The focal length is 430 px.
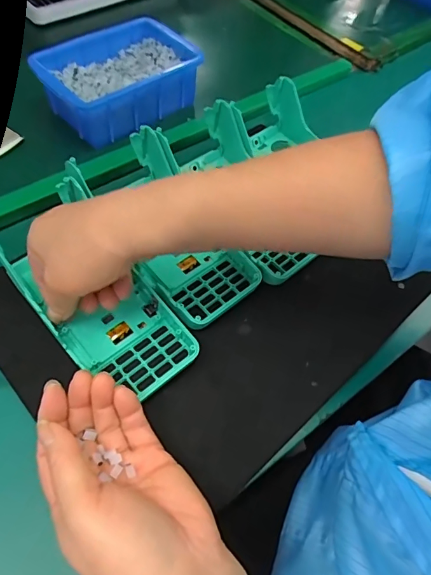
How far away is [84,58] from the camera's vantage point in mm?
441

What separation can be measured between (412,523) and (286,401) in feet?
0.508

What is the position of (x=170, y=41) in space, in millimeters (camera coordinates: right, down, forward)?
(-48, -257, 447)

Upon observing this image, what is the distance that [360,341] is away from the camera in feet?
1.094

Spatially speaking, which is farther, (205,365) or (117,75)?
(117,75)

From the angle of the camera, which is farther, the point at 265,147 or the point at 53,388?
the point at 265,147

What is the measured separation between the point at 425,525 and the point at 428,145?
17.5 cm

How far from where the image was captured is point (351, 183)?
227 mm

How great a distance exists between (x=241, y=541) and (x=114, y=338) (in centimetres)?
18.6

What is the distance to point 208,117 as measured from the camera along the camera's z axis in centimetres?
40.9

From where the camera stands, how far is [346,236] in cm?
24.6

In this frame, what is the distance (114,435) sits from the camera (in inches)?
10.36

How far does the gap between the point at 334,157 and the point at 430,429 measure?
155 mm

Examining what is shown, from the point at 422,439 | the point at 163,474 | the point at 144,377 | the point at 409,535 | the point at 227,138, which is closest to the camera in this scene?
the point at 409,535

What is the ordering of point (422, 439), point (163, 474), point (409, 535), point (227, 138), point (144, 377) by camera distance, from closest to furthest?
1. point (409, 535)
2. point (422, 439)
3. point (163, 474)
4. point (144, 377)
5. point (227, 138)

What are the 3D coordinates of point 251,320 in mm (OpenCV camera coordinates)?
(29, 26, 342)

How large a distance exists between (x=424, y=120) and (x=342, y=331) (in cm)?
16.3

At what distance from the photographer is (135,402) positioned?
26.7 cm

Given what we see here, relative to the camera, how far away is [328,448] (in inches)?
14.56

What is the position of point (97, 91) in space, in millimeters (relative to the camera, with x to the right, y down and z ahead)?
(-115, -191, 418)

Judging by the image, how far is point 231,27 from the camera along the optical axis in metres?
0.571

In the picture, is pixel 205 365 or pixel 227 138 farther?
pixel 227 138

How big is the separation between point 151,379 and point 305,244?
5.75 inches
